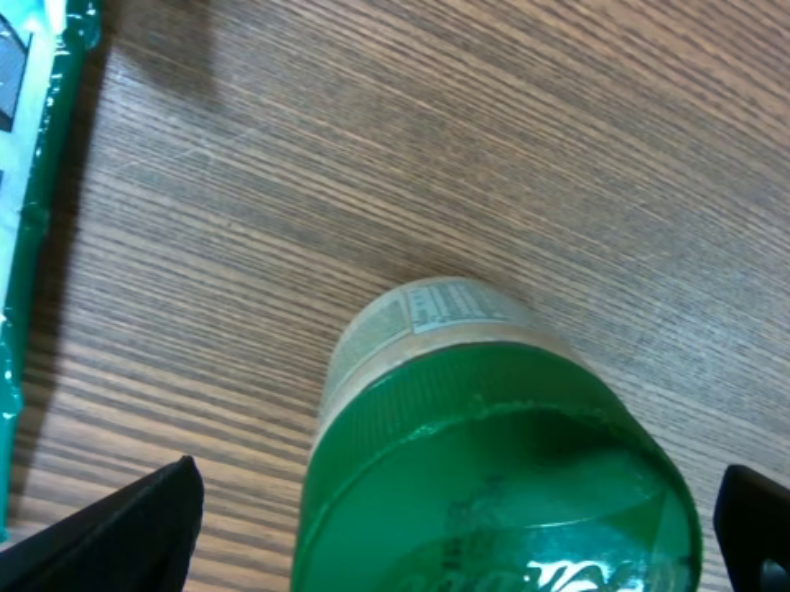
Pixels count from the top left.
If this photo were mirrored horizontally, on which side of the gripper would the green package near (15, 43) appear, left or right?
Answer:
Right.
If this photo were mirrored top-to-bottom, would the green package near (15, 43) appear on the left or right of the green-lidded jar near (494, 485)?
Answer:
Left.
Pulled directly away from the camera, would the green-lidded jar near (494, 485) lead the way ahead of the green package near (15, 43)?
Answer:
No.
